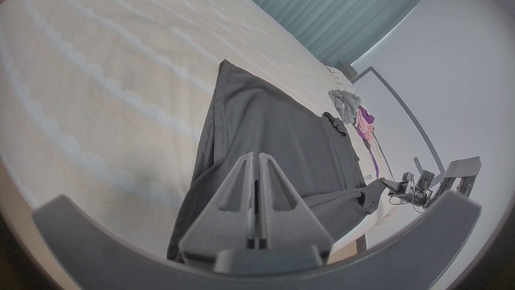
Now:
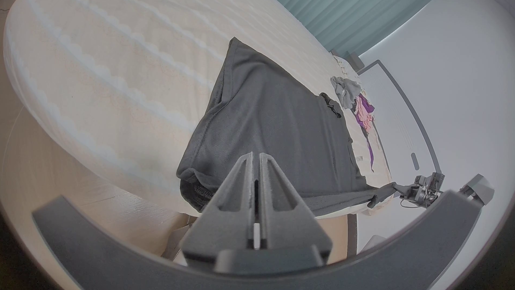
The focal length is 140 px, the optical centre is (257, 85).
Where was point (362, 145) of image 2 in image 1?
[367, 160]
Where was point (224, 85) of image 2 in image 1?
[215, 130]
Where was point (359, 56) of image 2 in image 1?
[351, 64]
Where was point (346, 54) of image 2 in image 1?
[337, 63]
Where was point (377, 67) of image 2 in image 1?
[370, 74]
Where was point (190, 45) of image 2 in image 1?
[167, 76]
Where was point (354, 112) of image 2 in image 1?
[354, 125]
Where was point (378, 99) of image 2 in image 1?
[374, 106]
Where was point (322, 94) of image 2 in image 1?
[325, 114]
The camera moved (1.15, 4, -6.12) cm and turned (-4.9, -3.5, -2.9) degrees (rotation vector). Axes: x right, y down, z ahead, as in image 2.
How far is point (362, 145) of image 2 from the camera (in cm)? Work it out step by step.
In image 1: (367, 160)
Lens distortion: too large to triangulate
Depth by eye ≈ 62.6 cm
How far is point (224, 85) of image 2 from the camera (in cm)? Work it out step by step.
In image 1: (215, 130)
Lens distortion: small
Corrected for the turn = (215, 130) rotated by (4.9, 3.5, 2.9) degrees = (223, 115)
Parallax in y = 115 - 85 = 30 px
Pixels from centre = 115 - 85 = 30 px
Depth = (focal length × move down - pixels from centre × move ahead) / parallax = (140 × 4 - 30 × (-6.12)) / 30 = (560 - (-183.6)) / 30 = 743.6 / 30 = 24.8 cm
